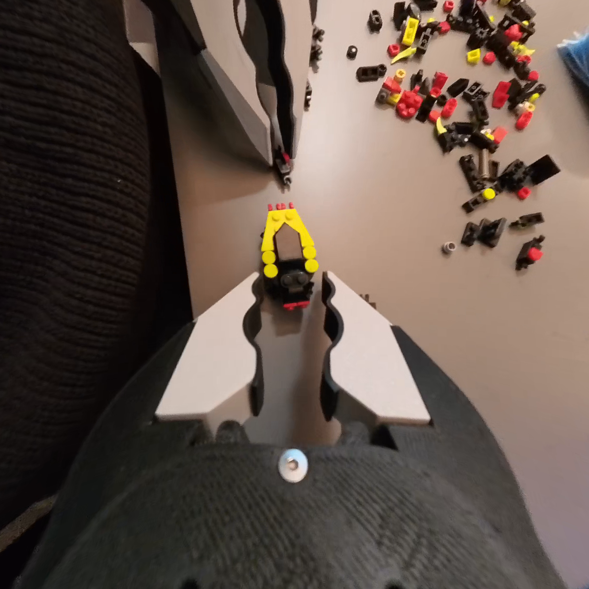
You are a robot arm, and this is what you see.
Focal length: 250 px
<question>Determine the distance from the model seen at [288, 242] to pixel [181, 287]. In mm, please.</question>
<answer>76 millimetres</answer>
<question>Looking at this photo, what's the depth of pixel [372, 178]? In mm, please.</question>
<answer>180 millimetres</answer>
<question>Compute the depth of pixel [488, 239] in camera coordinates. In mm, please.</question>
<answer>176 millimetres</answer>
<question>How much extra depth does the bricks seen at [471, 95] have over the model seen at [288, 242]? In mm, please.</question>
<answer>52 millimetres</answer>
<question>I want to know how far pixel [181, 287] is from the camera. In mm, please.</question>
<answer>160 millimetres</answer>
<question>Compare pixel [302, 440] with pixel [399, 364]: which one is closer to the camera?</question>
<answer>Pixel [399, 364]</answer>
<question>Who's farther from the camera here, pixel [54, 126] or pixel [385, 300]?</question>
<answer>Pixel [385, 300]</answer>
